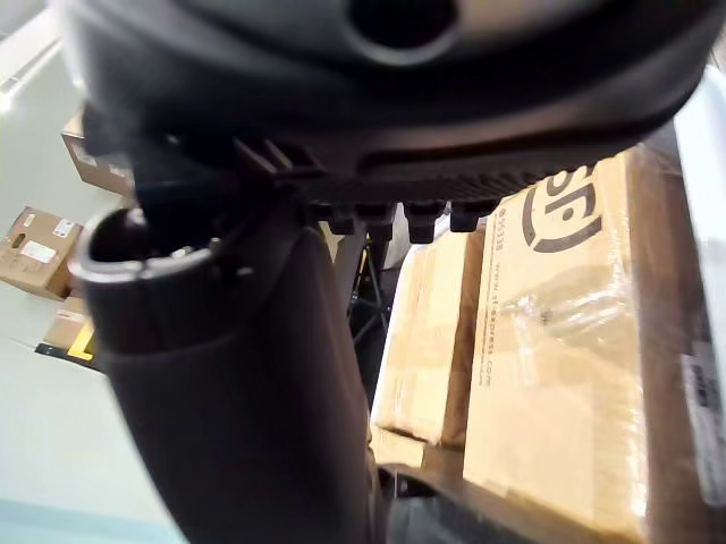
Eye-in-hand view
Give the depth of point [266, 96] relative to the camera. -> 0.045 m
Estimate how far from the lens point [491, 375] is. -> 0.252 m
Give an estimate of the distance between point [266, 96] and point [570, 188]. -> 0.247 m
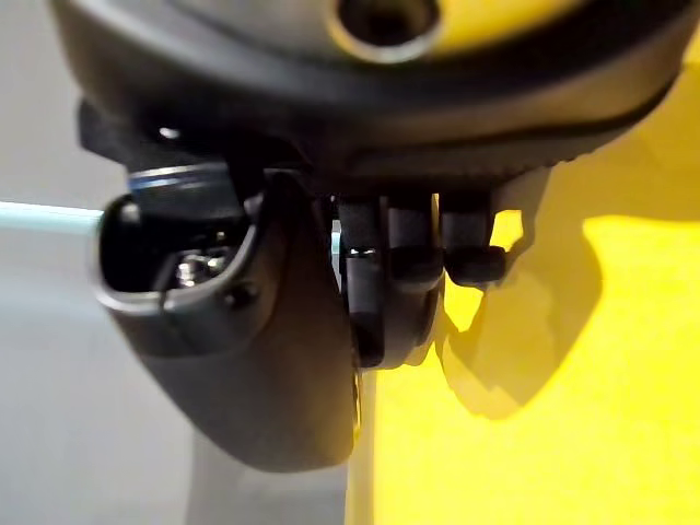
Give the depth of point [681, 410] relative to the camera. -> 0.081 m
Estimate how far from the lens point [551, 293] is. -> 0.112 m
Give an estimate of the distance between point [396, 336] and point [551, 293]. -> 0.055 m
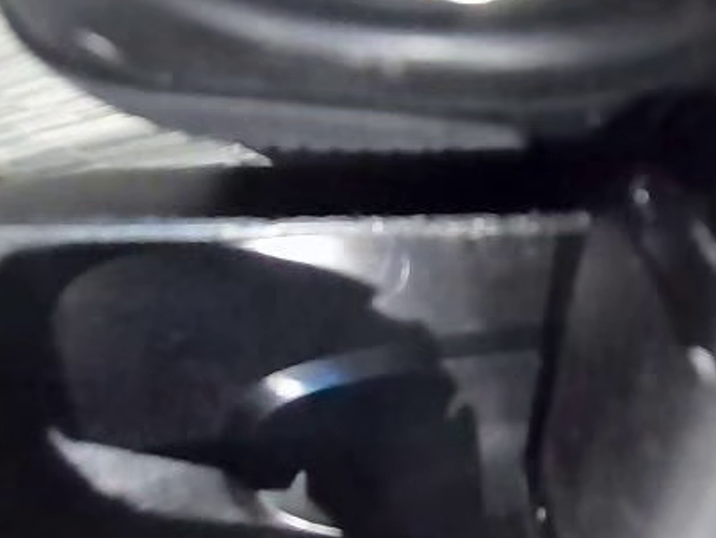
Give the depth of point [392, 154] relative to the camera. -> 0.065 m
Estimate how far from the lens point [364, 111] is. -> 0.064 m
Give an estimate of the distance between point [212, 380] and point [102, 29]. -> 0.093 m
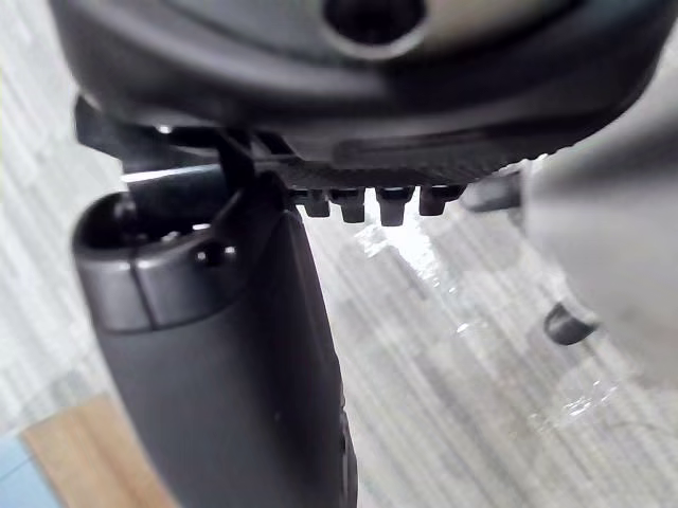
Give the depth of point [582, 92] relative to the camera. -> 0.047 m
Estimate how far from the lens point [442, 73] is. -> 0.044 m
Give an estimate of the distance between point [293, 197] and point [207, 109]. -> 0.064 m
